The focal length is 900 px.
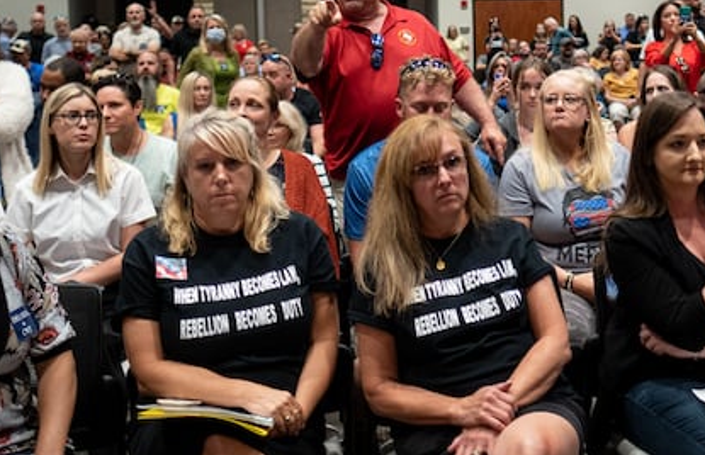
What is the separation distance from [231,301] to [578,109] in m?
1.52

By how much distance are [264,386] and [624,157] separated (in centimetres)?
166

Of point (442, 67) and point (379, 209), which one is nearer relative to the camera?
point (379, 209)

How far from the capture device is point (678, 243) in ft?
7.36

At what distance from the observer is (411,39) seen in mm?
3102

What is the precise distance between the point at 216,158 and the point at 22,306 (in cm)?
57

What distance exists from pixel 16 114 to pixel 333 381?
172cm

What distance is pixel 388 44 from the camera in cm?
305

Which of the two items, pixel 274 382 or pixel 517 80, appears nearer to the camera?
pixel 274 382

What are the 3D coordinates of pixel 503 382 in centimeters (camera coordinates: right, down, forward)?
(34, 35, 204)

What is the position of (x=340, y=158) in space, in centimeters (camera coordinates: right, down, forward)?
(-4, -25, 327)

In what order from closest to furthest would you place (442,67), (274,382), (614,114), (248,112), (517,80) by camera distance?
1. (274,382)
2. (442,67)
3. (248,112)
4. (517,80)
5. (614,114)

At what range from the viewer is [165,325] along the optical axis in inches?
81.0

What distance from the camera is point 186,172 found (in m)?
2.17

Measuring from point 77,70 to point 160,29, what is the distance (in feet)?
25.3

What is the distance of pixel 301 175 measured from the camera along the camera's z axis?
3.08m

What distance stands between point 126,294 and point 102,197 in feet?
3.22

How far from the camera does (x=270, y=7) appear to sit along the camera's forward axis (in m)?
14.7

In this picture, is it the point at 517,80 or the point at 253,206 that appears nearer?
the point at 253,206

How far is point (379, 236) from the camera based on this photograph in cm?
214

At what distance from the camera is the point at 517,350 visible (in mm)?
2095

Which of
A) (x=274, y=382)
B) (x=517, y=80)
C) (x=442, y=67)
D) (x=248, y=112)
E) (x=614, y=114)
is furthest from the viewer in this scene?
(x=614, y=114)

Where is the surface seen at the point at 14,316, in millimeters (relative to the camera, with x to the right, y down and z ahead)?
(-673, 178, 1773)
